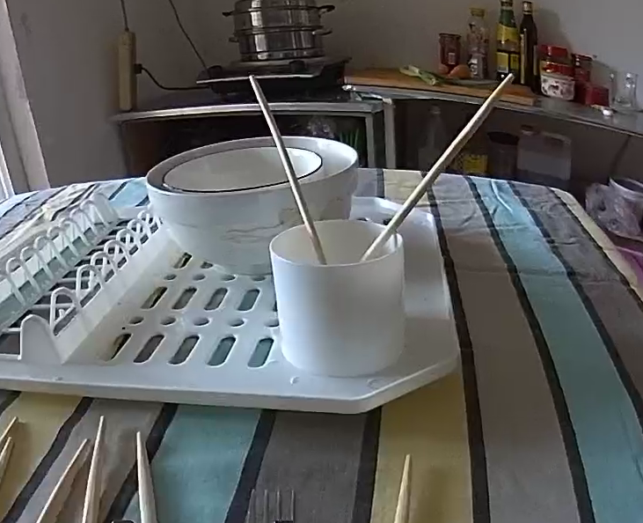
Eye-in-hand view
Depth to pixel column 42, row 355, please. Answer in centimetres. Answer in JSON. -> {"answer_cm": 28.3}
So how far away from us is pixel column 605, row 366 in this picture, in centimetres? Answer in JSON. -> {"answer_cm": 29.7}
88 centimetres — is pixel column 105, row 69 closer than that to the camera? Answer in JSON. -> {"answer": false}
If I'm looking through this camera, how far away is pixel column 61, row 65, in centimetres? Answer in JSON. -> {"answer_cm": 120.4}
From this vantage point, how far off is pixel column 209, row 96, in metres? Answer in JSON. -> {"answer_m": 1.447}
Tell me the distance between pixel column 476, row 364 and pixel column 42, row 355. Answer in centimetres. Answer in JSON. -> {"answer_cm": 25.1}
